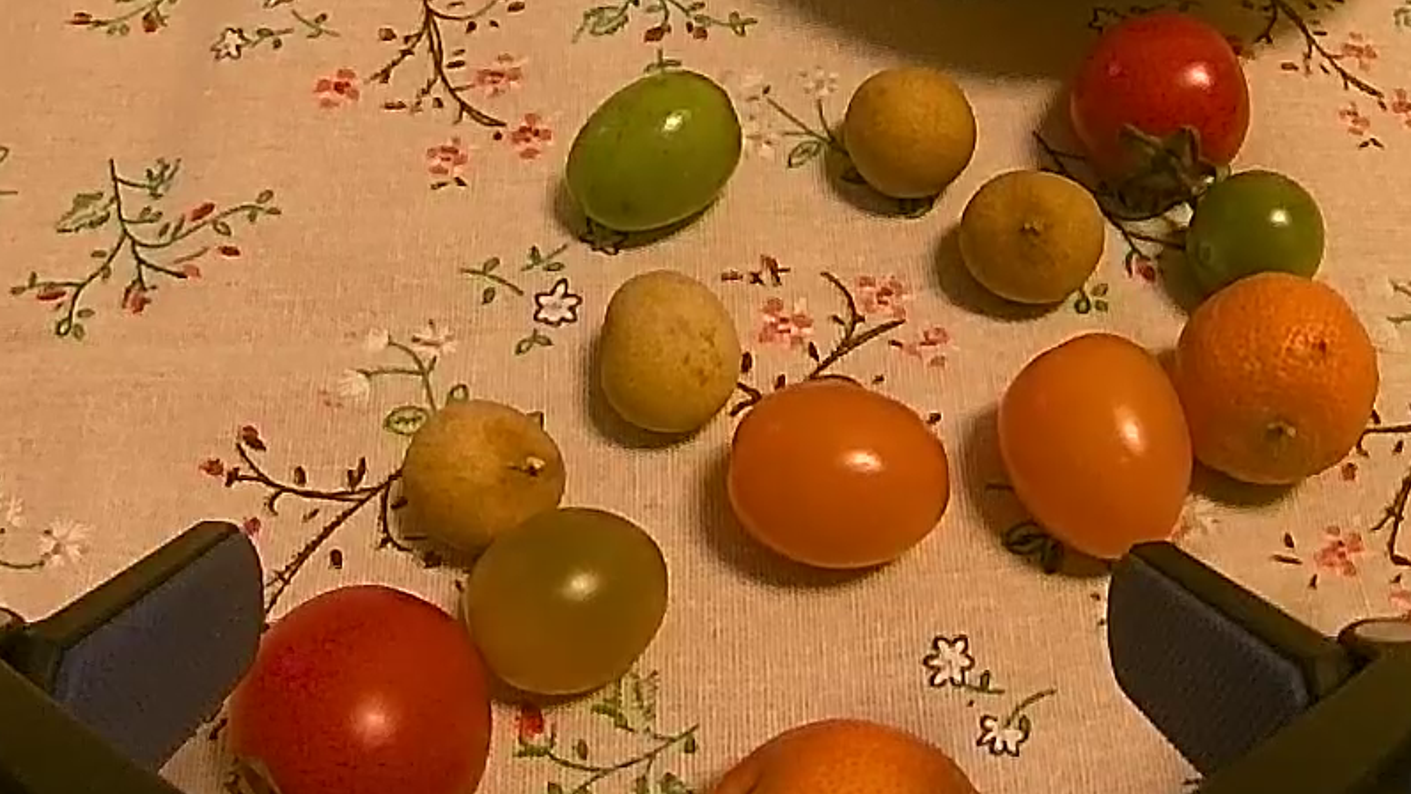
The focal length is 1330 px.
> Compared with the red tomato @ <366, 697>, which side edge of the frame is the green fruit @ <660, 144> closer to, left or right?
right
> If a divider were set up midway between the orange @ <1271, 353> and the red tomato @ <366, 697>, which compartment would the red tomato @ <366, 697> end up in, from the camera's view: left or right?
left
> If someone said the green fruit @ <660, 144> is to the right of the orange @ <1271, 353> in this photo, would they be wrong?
yes
